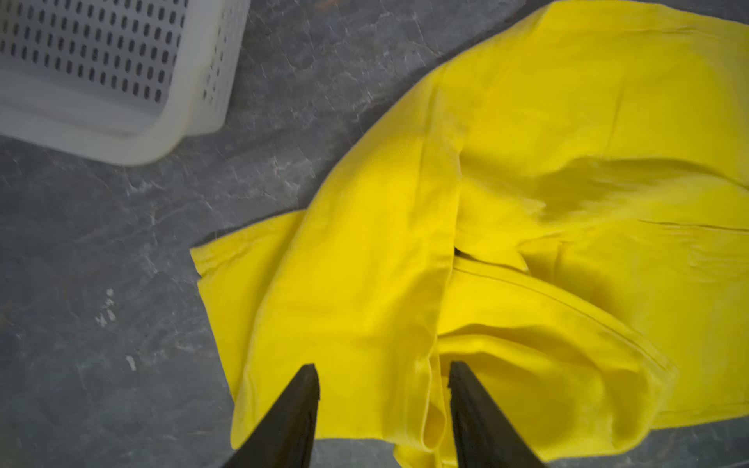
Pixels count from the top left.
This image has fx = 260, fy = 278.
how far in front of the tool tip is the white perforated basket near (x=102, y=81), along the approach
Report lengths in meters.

0.204 m

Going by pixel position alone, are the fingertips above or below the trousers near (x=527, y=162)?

below

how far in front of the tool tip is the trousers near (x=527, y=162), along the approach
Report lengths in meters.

0.192 m

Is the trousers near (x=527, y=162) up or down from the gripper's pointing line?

up

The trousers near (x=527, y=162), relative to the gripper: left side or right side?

right

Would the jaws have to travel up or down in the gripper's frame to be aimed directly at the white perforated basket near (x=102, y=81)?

up

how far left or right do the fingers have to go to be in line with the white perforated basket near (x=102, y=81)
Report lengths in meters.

0.241 m to the left

